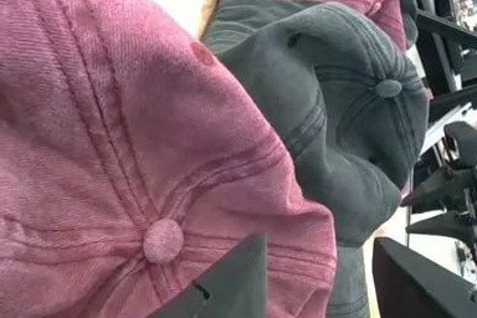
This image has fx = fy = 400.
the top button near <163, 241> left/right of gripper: left
